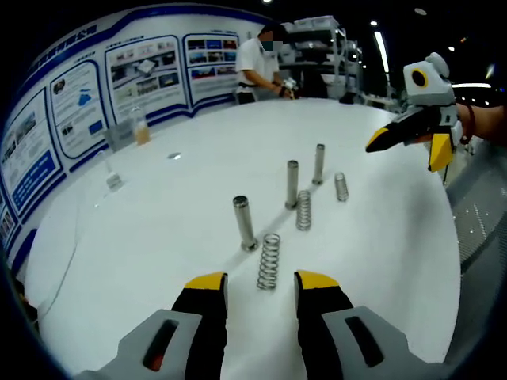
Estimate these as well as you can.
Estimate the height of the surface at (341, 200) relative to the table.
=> 0.0 inches.
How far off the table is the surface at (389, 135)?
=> 3.3 inches.
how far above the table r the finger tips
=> 0.8 inches.
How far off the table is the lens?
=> 5.3 inches.
